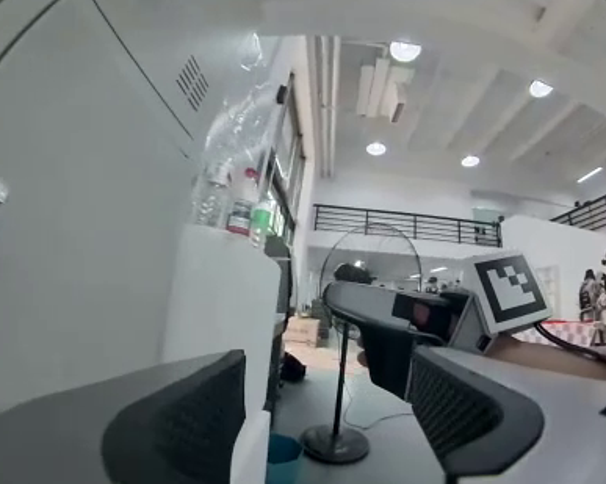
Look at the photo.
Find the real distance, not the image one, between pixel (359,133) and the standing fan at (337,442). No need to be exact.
6.2m

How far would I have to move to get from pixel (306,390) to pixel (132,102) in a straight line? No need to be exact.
2.6m

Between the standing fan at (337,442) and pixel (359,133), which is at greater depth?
pixel (359,133)

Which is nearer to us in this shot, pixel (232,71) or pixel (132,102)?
pixel (132,102)

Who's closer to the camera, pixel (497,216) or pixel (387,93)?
pixel (387,93)

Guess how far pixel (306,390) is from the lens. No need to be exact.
2.2m

